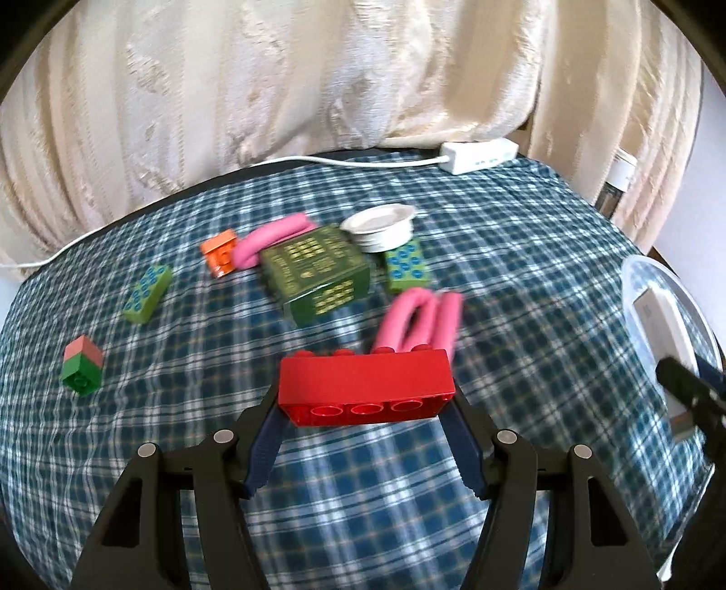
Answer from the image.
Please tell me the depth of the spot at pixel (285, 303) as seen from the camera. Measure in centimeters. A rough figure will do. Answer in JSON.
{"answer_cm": 17}
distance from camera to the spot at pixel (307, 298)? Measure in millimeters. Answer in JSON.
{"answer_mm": 177}
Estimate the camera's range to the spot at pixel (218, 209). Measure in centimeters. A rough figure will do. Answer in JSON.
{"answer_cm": 30}
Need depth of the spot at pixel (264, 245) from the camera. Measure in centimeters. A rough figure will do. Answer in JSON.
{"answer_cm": 20}
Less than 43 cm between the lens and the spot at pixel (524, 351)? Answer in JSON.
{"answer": true}
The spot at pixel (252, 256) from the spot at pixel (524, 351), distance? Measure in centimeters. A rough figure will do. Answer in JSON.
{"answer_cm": 22}
